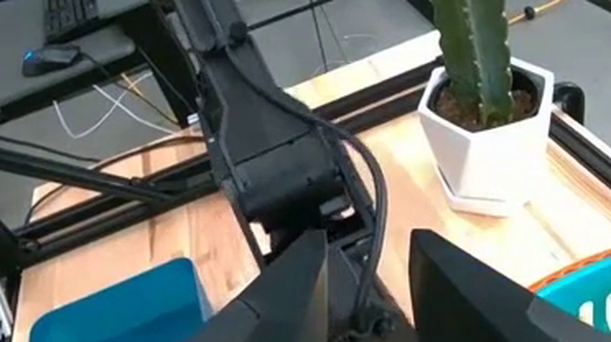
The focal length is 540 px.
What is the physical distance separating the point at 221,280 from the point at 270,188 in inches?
13.55

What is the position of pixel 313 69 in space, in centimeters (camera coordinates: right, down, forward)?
(4.4, -51.1, 268.2)

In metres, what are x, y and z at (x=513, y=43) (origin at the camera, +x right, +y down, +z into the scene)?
(0.975, -0.600, 2.458)

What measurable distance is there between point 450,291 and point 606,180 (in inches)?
24.36

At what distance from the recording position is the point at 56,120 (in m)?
2.818

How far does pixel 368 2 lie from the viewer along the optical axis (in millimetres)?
3080

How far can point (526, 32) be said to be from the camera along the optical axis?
8.186ft

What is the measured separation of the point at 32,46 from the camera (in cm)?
118.2

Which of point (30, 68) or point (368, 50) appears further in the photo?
point (368, 50)

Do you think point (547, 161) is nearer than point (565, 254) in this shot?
No

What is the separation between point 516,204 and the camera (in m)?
0.603

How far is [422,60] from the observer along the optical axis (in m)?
0.878

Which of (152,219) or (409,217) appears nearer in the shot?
(409,217)

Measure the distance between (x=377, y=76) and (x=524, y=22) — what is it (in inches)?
79.57

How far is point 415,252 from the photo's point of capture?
0.098 metres

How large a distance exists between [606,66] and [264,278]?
2476 millimetres

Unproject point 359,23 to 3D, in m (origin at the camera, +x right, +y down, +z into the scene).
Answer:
(0.301, -0.812, 2.912)

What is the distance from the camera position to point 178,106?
1.171m

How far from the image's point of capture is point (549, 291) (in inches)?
17.10

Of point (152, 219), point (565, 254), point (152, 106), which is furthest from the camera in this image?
point (152, 106)

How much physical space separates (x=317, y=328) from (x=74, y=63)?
111.7cm

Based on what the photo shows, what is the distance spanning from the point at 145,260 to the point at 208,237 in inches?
3.42

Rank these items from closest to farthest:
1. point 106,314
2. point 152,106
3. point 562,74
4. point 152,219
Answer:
point 106,314, point 152,219, point 562,74, point 152,106
